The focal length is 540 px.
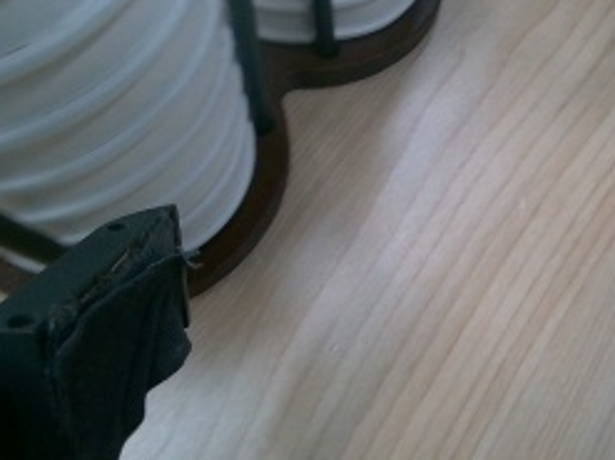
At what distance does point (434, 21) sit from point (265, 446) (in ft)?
0.53

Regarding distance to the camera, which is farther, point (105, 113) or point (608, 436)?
point (608, 436)

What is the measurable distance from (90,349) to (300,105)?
138 millimetres

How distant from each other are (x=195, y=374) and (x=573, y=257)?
0.12 m

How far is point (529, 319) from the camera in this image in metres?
0.16

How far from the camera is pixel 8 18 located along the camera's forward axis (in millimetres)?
76

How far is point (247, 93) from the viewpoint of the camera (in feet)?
0.52

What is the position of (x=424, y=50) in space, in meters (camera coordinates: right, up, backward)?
(0.045, 0.068, -0.201)

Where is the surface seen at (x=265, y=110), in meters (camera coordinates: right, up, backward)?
(-0.013, 0.037, -0.171)

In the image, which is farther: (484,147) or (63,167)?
(484,147)

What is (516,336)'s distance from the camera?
15.8 cm

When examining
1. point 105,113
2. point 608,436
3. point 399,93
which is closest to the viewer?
point 105,113

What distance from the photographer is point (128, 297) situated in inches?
3.13

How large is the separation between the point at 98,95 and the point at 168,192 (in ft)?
0.13

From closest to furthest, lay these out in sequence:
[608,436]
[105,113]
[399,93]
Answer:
[105,113], [608,436], [399,93]

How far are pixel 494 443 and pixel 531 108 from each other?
11.7cm

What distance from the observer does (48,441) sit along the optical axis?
69 millimetres

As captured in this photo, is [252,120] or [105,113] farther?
[252,120]

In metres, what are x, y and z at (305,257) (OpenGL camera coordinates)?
(0.000, -0.009, -0.173)

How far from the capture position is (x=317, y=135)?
0.19 meters

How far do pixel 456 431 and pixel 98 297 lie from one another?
113 mm

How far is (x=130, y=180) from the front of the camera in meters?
0.12

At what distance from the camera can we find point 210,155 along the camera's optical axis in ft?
0.45
